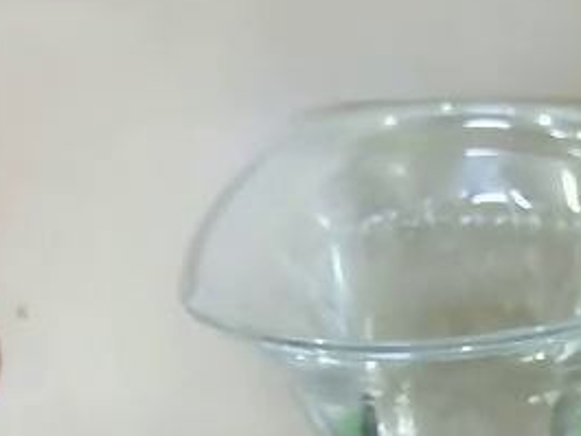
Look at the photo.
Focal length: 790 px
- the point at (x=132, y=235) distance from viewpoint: 19.7cm
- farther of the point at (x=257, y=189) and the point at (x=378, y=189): the point at (x=257, y=189)
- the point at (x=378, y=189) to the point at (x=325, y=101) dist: 2.9cm
